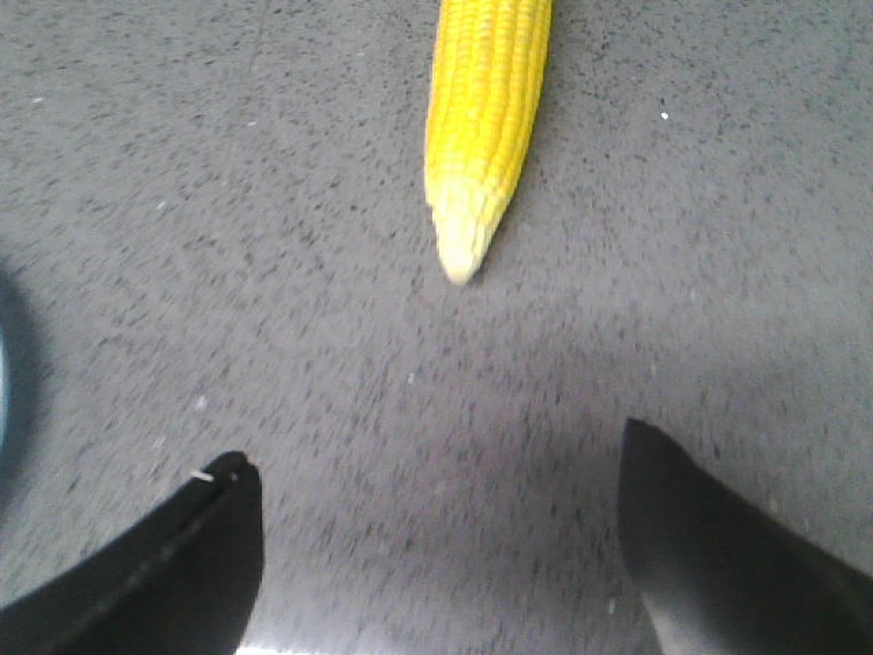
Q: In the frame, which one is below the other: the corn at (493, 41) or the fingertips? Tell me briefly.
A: In the frame, the fingertips are below the corn at (493, 41).
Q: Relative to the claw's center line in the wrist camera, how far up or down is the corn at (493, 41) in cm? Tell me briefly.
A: Looks like 7.7 cm up.
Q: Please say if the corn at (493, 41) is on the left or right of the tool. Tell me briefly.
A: I'd say right.
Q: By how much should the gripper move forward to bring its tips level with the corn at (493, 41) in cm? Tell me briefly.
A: 19.9 cm from the fingertips.
